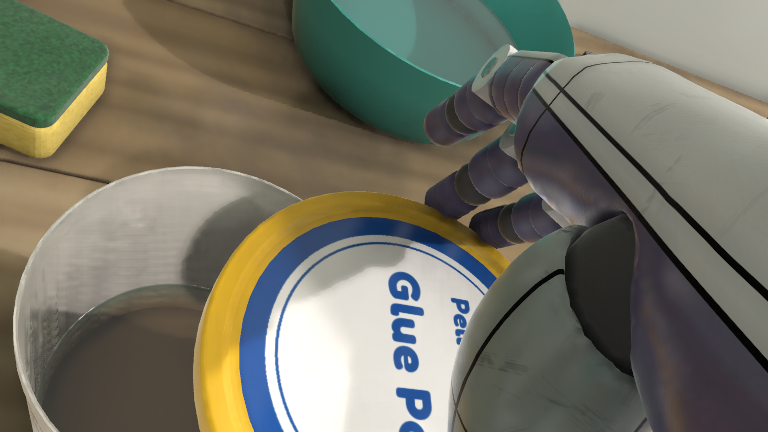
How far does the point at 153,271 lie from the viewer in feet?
0.866

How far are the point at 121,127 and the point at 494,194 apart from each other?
0.237 m

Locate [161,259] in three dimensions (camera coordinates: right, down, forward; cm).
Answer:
(-9.1, 1.8, 25.9)

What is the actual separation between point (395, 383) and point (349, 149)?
0.841 feet

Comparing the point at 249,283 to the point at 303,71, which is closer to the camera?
the point at 249,283

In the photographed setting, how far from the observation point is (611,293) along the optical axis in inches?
3.08

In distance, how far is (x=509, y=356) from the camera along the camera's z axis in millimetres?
86

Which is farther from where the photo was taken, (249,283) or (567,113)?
(249,283)

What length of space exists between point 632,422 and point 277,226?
11.7cm

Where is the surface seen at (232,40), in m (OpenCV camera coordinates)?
(-0.100, -0.116, 0.420)

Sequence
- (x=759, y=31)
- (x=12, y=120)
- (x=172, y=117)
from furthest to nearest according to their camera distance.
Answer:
(x=759, y=31) → (x=172, y=117) → (x=12, y=120)

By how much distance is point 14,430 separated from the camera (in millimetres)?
248

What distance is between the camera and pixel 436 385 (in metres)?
0.175

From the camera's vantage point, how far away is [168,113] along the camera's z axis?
0.365 metres

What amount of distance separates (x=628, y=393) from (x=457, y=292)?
0.385 ft

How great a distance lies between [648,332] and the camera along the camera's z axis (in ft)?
0.228

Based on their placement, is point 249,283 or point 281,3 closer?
point 249,283

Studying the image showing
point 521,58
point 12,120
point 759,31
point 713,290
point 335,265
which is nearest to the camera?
point 713,290

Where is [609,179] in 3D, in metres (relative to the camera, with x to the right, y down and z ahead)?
(0.031, -0.005, 0.088)

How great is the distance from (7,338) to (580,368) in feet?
0.857

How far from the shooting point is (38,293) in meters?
0.195

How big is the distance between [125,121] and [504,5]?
31.2cm

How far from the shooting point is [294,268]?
17.5 cm
